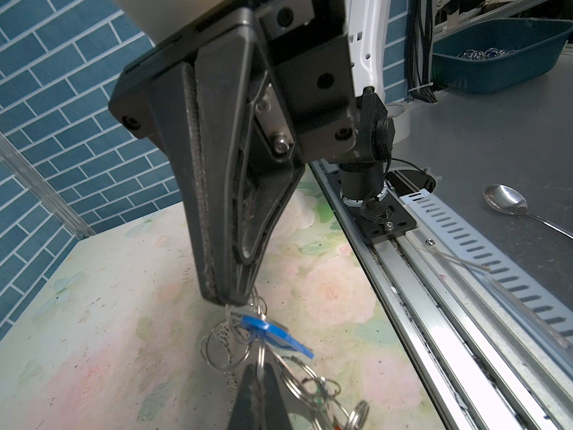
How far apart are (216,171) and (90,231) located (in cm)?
88.3

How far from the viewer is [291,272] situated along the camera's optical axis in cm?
35.2

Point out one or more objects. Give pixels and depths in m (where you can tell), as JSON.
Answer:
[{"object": "aluminium rail", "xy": [416, 297], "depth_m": 0.282}, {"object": "spoon", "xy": [504, 201], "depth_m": 0.334}, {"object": "blue tub", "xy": [502, 56]}, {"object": "keys", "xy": [275, 334]}]

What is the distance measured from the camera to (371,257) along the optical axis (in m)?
0.338

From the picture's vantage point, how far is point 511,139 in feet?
1.457

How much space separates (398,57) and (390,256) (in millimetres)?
497

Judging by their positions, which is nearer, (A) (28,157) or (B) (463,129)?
(B) (463,129)

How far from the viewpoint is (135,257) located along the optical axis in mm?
500

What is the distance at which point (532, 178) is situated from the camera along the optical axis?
36.9 cm

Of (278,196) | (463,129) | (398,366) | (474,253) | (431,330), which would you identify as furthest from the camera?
(463,129)

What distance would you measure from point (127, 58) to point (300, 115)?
0.601 m

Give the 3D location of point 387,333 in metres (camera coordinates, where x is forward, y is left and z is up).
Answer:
(0.260, -0.104, -0.117)

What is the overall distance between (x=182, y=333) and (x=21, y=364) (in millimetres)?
330

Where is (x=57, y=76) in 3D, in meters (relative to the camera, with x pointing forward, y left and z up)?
(0.506, 0.515, 0.292)

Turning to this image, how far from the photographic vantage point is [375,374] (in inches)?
9.13

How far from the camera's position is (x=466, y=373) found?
8.70 inches

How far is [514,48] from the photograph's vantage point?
654 millimetres

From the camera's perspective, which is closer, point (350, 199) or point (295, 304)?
point (295, 304)
